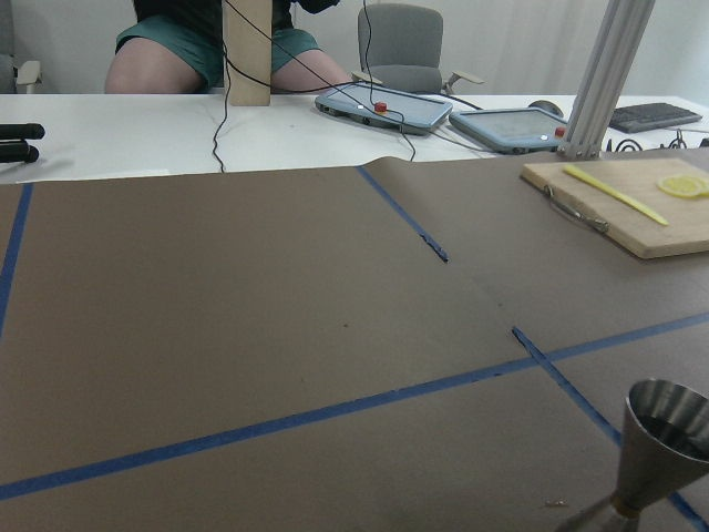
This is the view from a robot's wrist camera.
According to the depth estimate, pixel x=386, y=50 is 225 centimeters from the camera.
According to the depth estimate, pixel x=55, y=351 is 38 centimeters from the camera.
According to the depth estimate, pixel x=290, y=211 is 59 centimeters from the camera.
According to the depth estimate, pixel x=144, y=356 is 38 centimeters from the camera.
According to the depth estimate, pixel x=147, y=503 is 29 centimeters from the camera.
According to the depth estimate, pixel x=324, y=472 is 32 centimeters from the camera.
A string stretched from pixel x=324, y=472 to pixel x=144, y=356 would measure 16 centimeters.
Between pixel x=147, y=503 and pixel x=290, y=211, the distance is 36 centimeters.
